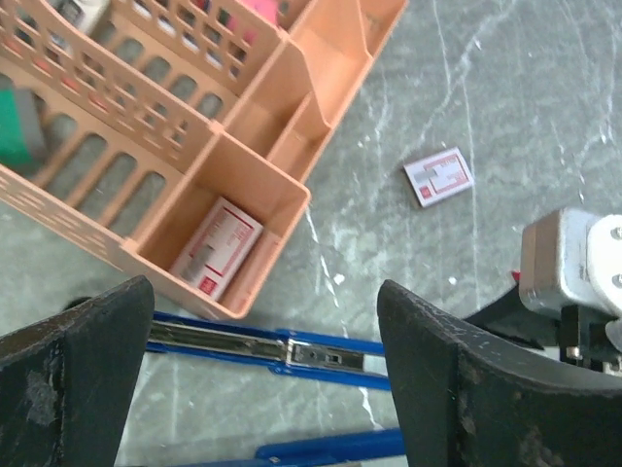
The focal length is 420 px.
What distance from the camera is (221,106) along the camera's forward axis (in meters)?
0.324

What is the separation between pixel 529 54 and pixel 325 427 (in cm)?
46.2

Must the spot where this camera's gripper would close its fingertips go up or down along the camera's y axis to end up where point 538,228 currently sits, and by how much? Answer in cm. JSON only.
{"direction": "up", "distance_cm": 2.1}

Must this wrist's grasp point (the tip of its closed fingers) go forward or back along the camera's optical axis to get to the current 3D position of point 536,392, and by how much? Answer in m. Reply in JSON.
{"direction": "back", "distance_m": 0.090}

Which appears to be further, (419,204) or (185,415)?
(419,204)

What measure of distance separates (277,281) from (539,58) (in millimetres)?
420

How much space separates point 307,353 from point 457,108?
29.4 cm

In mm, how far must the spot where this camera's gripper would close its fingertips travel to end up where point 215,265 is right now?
142

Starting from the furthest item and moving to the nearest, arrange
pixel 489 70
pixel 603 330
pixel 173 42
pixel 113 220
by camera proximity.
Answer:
pixel 489 70 > pixel 173 42 > pixel 113 220 > pixel 603 330

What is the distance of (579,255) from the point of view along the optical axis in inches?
6.59

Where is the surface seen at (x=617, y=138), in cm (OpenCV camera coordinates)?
(36.7, -11.4, 52.7)

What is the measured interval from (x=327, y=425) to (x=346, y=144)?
0.227 m

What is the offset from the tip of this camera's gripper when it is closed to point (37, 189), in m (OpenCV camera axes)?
(-0.109, -0.039, 0.035)

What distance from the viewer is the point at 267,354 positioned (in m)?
0.278

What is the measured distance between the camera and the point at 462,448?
0.267 ft

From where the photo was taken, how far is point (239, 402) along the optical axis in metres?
0.285

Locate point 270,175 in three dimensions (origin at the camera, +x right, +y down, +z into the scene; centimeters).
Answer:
(-2.4, -3.3, 24.2)

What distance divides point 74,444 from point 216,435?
0.205 meters

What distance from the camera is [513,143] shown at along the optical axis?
0.452 meters

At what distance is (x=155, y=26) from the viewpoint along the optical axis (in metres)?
0.302

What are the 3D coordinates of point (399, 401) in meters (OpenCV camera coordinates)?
(0.025, 0.048, 0.121)

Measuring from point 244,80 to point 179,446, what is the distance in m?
0.258

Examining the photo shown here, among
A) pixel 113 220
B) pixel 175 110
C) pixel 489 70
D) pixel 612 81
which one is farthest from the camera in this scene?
pixel 612 81

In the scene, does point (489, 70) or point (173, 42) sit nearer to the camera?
point (173, 42)

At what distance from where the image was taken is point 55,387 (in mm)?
81

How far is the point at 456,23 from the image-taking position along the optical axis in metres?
0.459
